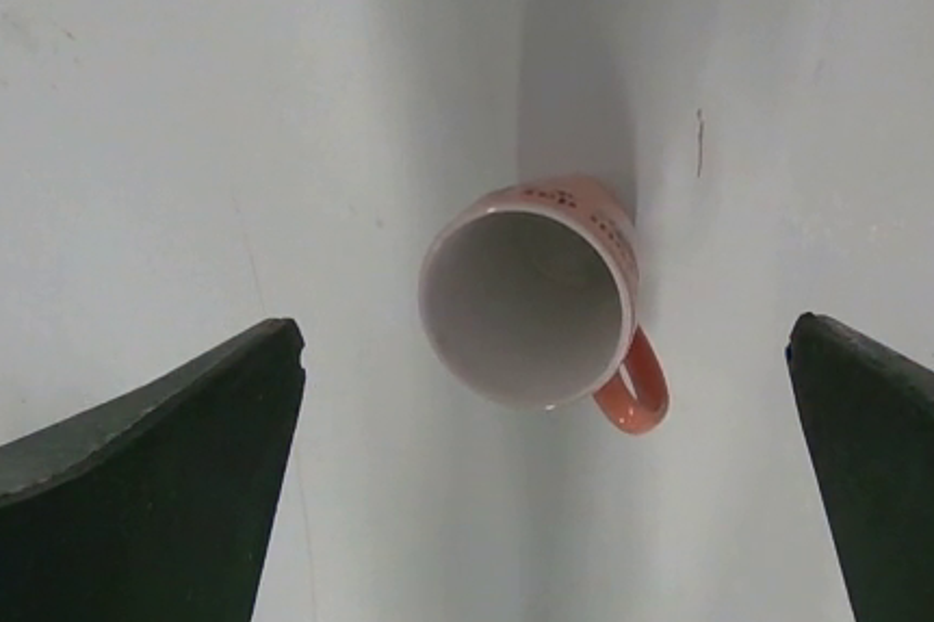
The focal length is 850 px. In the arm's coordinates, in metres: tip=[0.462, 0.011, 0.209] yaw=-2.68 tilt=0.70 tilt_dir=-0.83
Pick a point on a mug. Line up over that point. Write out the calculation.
Mug: pixel (529, 282)
Where the gripper would land: (663, 176)
Offset right in the image: about -0.048 m
Offset up in the image: about -0.040 m
Image right, in the arm's axes = (cos(yaw), sin(yaw)) = (cos(-2.68), sin(-2.68)) = (-0.895, -0.445)
Image up, in the arm's axes = (-sin(yaw), cos(yaw)) = (0.445, -0.895)
Move = offset right * image right + offset up * image up = -0.048 * (-0.895, -0.445) + (-0.040) * (0.445, -0.895) = (0.025, 0.057) m
New position = tip + move = (0.462, 0.011) + (0.025, 0.057) = (0.487, 0.068) m
Distance to move = sqrt(0.025^2 + 0.057^2) = 0.062 m
Already lined up (within 0.02 m)? 0.062 >= 0.02, so no
